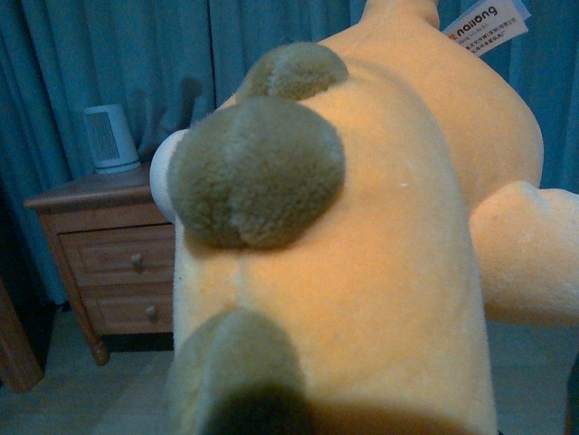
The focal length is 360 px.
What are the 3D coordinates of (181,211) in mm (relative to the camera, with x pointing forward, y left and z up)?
(70, 21, 2)

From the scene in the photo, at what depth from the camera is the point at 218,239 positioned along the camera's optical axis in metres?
0.071

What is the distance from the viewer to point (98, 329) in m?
0.993

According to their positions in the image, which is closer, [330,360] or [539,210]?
[330,360]

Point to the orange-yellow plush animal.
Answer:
(389, 262)

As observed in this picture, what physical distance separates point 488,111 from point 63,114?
4.246ft

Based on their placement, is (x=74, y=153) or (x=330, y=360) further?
(x=74, y=153)

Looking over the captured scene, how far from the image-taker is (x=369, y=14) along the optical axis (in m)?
0.157

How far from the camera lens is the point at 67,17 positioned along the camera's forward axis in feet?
3.288

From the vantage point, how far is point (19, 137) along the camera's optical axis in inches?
45.39

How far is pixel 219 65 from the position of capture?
105.3cm

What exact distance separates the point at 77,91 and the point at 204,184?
4.066 ft

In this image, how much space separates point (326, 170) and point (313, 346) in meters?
0.032

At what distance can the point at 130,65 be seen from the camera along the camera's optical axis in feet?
3.458

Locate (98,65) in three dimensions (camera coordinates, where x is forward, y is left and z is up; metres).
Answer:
(1.085, 0.583, 0.474)

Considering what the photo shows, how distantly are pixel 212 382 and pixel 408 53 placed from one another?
120mm

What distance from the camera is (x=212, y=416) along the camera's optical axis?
2.47 inches

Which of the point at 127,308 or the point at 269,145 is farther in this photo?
the point at 127,308
